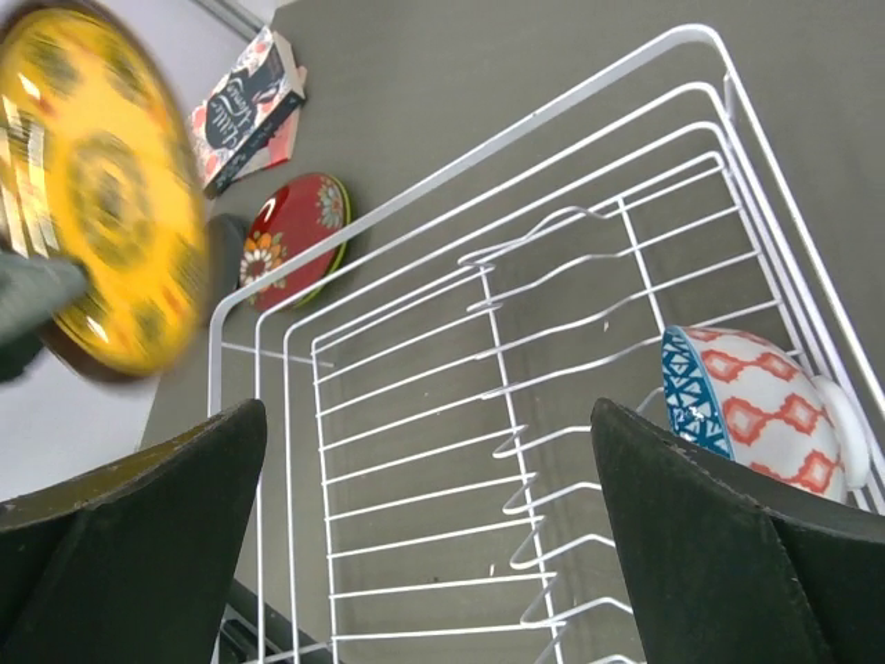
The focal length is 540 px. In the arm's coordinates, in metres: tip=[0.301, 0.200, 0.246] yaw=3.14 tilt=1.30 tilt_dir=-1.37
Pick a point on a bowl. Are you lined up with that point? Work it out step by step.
Bowl: pixel (752, 407)
Where the gripper would land if it went straight down: (659, 480)
Offset right in the image ≈ 0.068 m
Offset up in the image ≈ 0.011 m
Image right, in the arm's axes = (cos(yaw), sin(yaw)) = (cos(3.14), sin(3.14)) = (-1.000, 0.002)
Image up, in the arm's axes = (-sin(yaw), cos(yaw)) = (-0.002, -1.000)
Move = offset right · image right + offset up · image up = 0.068 · (-1.000, 0.002) + 0.011 · (-0.002, -1.000) = (-0.068, -0.011) m
New position = tip + move = (0.301, 0.200) + (-0.068, -0.011) = (0.233, 0.189) m
Length of the move = √((-0.068)² + (-0.011)²) = 0.069 m
Lined up (within 0.02 m)? 0.069 ≥ 0.02, so no
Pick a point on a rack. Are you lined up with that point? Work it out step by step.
Rack: pixel (484, 318)
Where the gripper would land if it went straight down: (659, 480)
Offset right in the image ≈ -0.115 m
Offset up in the image ≈ 0.131 m
Image right, in the arm's axes = (cos(yaw), sin(yaw)) = (cos(3.14), sin(3.14)) = (-1.000, 0.002)
Image up, in the arm's axes = (-sin(yaw), cos(yaw)) = (-0.002, -1.000)
Move = offset right · image right + offset up · image up = -0.115 · (-1.000, 0.002) + 0.131 · (-0.002, -1.000) = (0.115, -0.131) m
New position = tip + move = (0.301, 0.200) + (0.115, -0.131) = (0.416, 0.069) m
Length of the move = √(0.115² + (-0.131)²) = 0.174 m
Lined up (within 0.02 m)? 0.174 ≥ 0.02, so no
